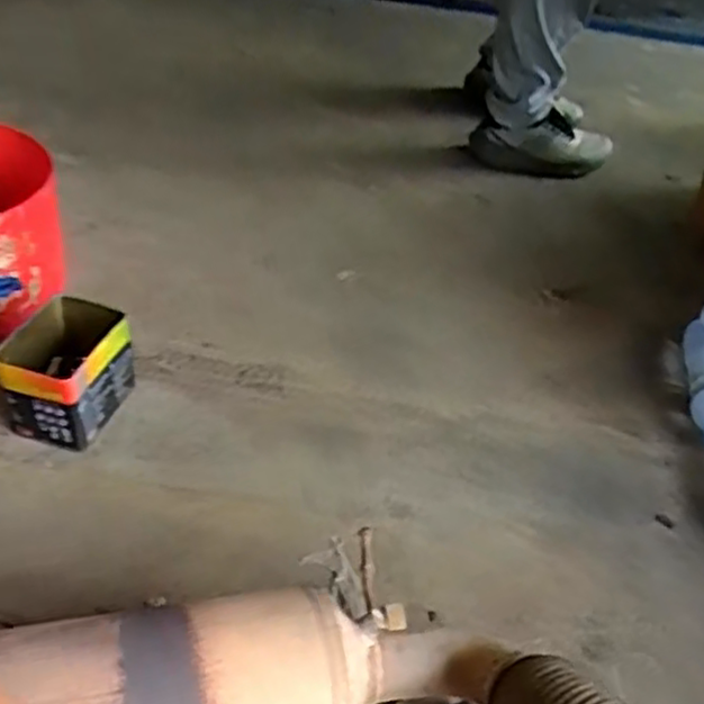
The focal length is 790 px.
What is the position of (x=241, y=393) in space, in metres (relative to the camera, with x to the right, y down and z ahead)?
(-0.133, 0.050, 0.958)

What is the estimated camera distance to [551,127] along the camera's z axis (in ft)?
4.63

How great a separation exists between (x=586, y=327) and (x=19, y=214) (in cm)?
75.7

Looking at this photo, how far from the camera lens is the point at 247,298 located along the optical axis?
1.02 meters

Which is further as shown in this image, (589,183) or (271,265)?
(589,183)

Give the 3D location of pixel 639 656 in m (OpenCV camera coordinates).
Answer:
(0.283, 0.299, 0.753)

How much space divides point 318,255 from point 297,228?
4.9 centimetres

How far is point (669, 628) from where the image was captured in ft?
2.56

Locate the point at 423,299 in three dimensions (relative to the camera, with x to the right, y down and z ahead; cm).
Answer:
(10.4, -7.5, 114.9)

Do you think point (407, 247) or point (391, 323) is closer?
point (391, 323)

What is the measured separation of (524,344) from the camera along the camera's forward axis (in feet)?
3.55

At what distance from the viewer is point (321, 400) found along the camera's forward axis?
0.95 m

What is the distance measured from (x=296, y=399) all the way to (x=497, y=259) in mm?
470

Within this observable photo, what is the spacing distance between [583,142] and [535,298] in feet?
1.44

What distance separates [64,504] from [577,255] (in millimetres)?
848

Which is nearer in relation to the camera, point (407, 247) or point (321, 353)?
point (321, 353)

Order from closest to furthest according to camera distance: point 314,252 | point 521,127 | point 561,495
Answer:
point 561,495
point 314,252
point 521,127

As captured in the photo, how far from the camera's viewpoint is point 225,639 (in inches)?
22.36

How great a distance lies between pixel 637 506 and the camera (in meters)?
0.89

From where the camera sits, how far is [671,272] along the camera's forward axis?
1246 millimetres

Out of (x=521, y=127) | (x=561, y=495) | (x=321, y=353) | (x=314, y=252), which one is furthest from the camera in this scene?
(x=521, y=127)

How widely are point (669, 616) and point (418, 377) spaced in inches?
15.78

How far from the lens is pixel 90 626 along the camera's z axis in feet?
1.87
